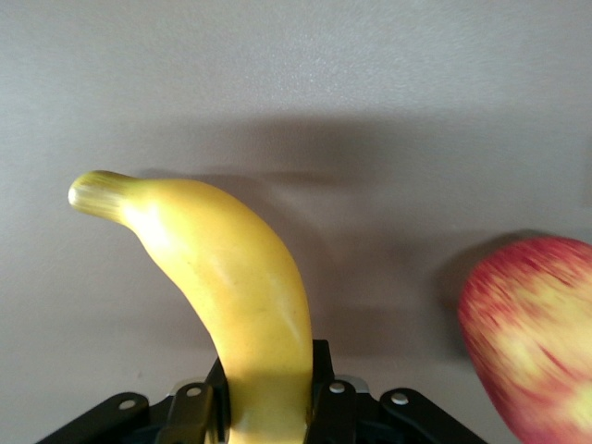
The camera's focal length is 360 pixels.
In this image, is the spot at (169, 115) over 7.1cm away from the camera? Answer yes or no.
Yes.
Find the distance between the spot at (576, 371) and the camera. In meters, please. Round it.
The spot at (576, 371) sits about 0.11m away.
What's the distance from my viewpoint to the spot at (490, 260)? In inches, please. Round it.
It's 6in away.
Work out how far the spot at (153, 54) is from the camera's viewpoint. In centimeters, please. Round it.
It's 15cm away.
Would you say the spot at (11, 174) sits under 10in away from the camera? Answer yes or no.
Yes.
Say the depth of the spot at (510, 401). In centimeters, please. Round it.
Looks like 12cm.
